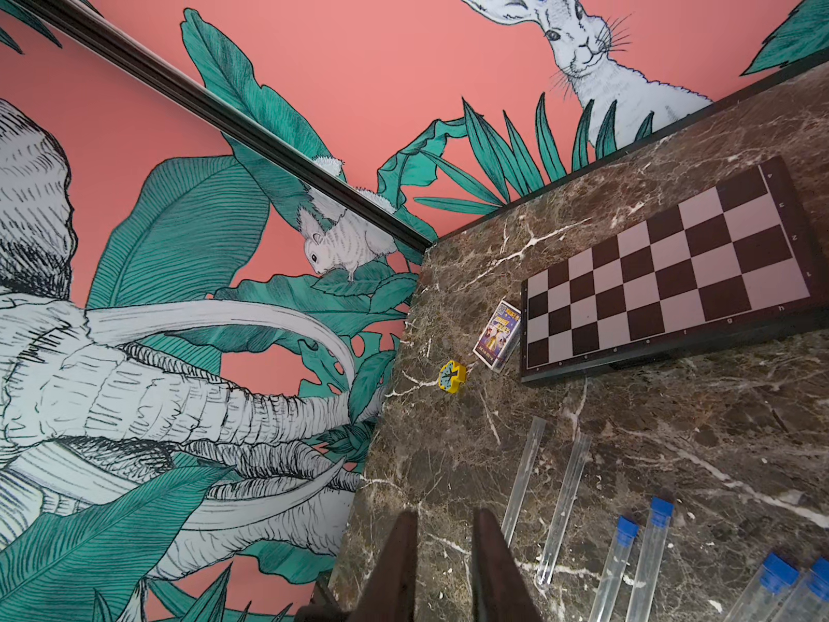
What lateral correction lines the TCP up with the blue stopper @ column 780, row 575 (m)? right 0.223 meters
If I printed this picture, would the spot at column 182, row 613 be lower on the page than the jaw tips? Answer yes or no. yes
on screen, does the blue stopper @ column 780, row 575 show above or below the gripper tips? below
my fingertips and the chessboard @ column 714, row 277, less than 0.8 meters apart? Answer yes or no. yes
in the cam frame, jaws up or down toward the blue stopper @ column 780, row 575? down
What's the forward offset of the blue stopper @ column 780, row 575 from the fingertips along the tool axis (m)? about 0.074 meters
